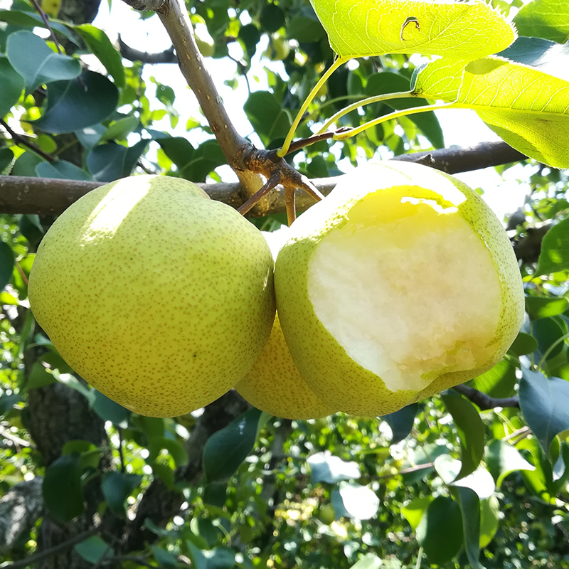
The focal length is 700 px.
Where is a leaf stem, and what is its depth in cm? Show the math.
Position in the image: (395, 117)
Edge pixels: (335, 135), (463, 105)
Apparent size = sqrt((463 - 335)**2 + (135 - 105)**2) = 131 px
True size ~ 4.6 cm
Distance = focal length * true size / apparent size = 700 * 4.6 / 131 = 24.6 cm
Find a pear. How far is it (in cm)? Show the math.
Position in the image: (396, 288)
Edge pixels: (306, 382), (479, 198)
Apparent size = sqrt((479 - 306)**2 + (382 - 198)**2) = 253 px
True size ~ 8.4 cm
Distance = focal length * true size / apparent size = 700 * 8.4 / 253 = 23.2 cm
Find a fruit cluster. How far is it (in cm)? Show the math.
Position in the image: (328, 286)
Edge pixels: (29, 297), (520, 290)
Apparent size = sqrt((520 - 29)**2 + (297 - 290)**2) = 491 px
True size ~ 16.2 cm
Distance = focal length * true size / apparent size = 700 * 16.2 / 491 = 23.1 cm
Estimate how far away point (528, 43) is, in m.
0.236
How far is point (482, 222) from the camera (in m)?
0.232
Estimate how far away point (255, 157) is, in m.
0.272
